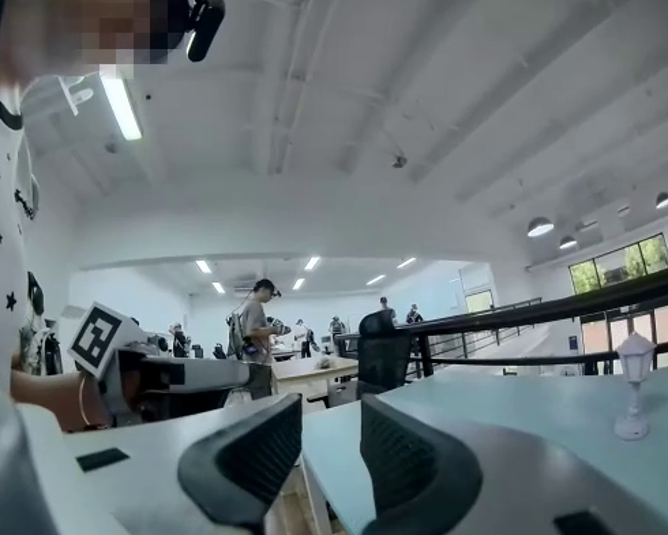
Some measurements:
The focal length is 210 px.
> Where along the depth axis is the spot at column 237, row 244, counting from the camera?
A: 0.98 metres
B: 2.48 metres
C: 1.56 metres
B: 2.48 metres
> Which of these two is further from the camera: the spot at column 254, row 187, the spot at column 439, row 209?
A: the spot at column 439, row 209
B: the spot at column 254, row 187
A: the spot at column 439, row 209
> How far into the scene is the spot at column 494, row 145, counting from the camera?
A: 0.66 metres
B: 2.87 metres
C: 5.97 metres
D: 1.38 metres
B: 2.87 metres
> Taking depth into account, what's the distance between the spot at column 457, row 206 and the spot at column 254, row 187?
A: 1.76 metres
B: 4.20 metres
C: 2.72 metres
B: 4.20 metres
